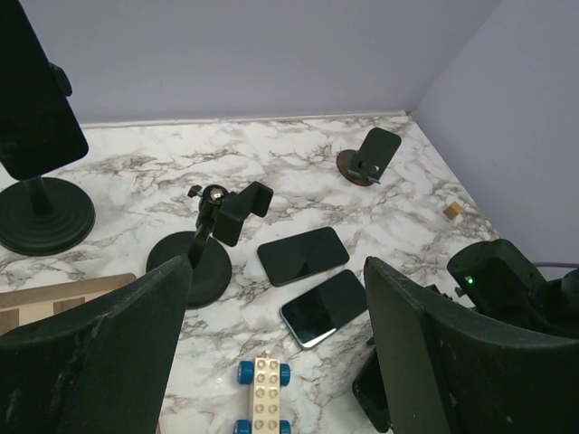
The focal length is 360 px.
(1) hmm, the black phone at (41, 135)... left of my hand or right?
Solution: Hmm, left.
